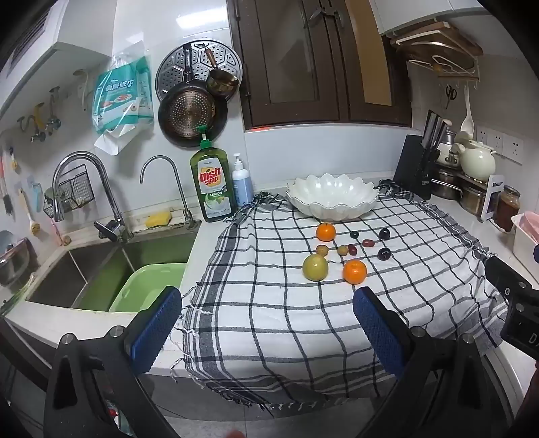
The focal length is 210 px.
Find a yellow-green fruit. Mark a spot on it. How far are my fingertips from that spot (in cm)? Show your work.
Where the fingertips would meet: at (266, 283), depth ≈ 13.1 cm
Yellow-green fruit: at (315, 265), depth ≈ 35.6 cm
Forward = object depth − fingertip depth = 35.6 − 13.1 = 22.5 cm
Right of the fingertips ≈ 8.6 cm
Down from the fingertips ≈ 2.9 cm
Straight-line distance = √(forward² + right² + down²) = √(22.5² + 8.6² + 2.9²) = 24.3 cm
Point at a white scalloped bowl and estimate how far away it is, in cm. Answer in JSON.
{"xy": [326, 198], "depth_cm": 67.5}
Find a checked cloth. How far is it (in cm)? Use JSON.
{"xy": [278, 336], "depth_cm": 27.7}
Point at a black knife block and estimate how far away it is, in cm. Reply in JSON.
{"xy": [412, 174], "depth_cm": 59.8}
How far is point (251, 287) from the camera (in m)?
0.377
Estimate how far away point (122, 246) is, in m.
0.630
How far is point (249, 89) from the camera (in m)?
0.613
